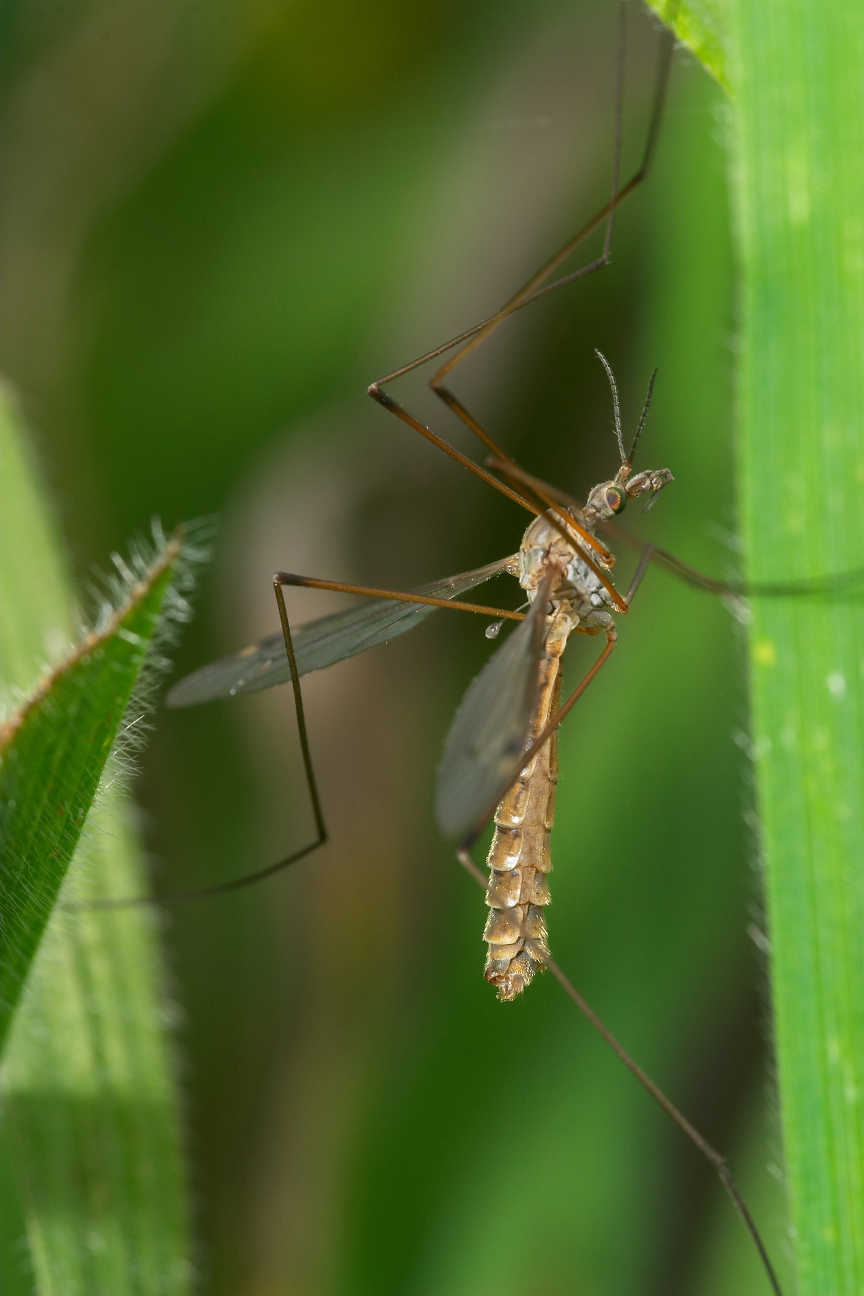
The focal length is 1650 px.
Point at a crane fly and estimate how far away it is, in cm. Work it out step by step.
Pixel: (493, 700)
Endpoints: (499, 995), (597, 352)
Apparent size = sqrt((597 - 499)^2 + (995 - 352)^2) = 650 px
Real size: about 2.1 cm
Depth = focal length * real size / apparent size = 1650 * 2.1 / 650 = 5.3 cm
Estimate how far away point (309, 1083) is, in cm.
7.2
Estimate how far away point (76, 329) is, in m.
0.073
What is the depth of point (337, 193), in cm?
7.4
